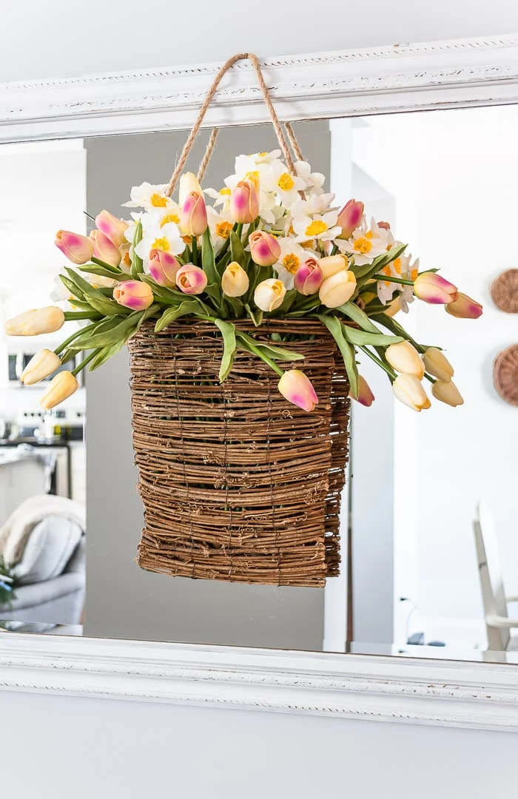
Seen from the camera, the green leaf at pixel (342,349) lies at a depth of 1.36 m.
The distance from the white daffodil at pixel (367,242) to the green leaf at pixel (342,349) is 0.14 m.
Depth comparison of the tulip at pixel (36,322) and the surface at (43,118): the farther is the surface at (43,118).
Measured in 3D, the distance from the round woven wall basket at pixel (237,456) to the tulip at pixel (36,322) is 0.28 m.
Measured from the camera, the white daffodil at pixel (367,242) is 1.40 m away.
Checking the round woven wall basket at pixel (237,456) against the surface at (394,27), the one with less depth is the round woven wall basket at pixel (237,456).
